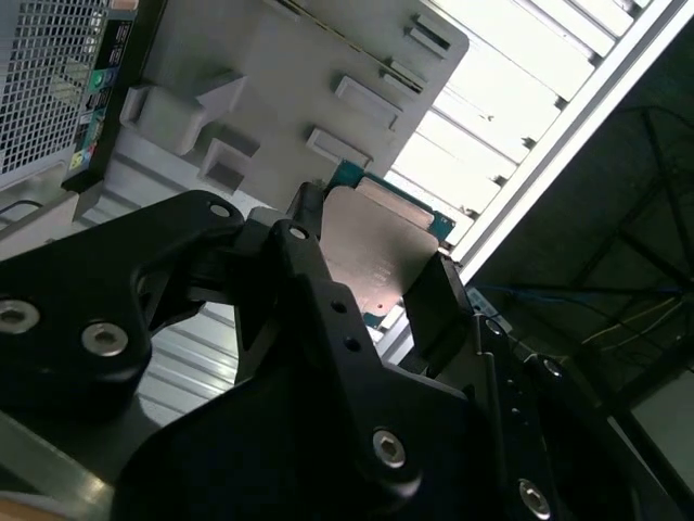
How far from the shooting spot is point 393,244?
5.72 inches

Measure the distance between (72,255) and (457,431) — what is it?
0.076m

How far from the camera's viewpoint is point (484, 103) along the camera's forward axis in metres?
0.364

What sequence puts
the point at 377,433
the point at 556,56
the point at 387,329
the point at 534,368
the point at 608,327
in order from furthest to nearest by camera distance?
the point at 608,327 → the point at 387,329 → the point at 556,56 → the point at 534,368 → the point at 377,433

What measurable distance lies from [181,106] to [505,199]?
0.971 ft

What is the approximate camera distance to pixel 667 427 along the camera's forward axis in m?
1.157

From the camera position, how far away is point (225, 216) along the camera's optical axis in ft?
0.343

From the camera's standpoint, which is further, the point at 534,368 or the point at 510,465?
the point at 534,368

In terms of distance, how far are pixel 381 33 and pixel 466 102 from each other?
0.092 meters

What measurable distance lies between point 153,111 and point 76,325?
19.9 centimetres

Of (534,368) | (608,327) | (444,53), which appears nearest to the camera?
(534,368)

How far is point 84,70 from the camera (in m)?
0.289

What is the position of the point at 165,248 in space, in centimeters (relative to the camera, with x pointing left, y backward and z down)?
(3.5, -8.4, -0.2)

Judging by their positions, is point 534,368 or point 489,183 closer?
point 534,368

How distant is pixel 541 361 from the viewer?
0.112m

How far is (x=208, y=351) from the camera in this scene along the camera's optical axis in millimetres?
493

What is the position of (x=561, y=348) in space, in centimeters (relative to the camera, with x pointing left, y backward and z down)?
(-76.5, -151.2, 32.1)

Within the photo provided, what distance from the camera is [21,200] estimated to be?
0.974ft

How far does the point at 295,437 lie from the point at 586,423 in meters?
0.069

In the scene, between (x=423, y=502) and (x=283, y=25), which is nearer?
(x=423, y=502)

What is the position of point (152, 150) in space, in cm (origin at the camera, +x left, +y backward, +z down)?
(17.3, -38.2, -9.7)

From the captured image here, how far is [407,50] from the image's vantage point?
0.338 meters

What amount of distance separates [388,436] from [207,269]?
58 millimetres
